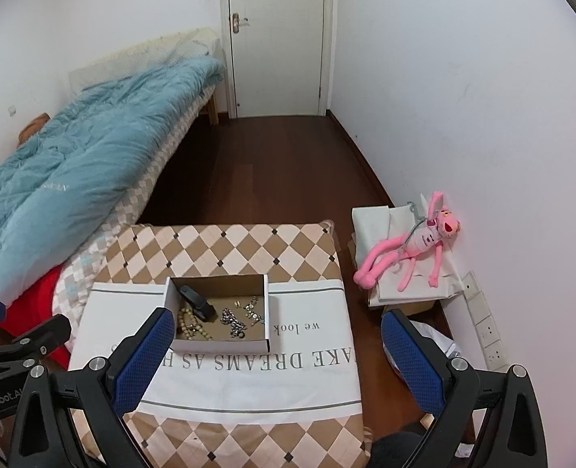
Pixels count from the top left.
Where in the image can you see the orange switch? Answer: Not in this picture
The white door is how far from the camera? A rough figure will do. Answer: 164 centimetres
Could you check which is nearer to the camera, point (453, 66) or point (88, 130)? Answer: Point (453, 66)
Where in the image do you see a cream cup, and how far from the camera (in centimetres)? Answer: Can't see any cream cup
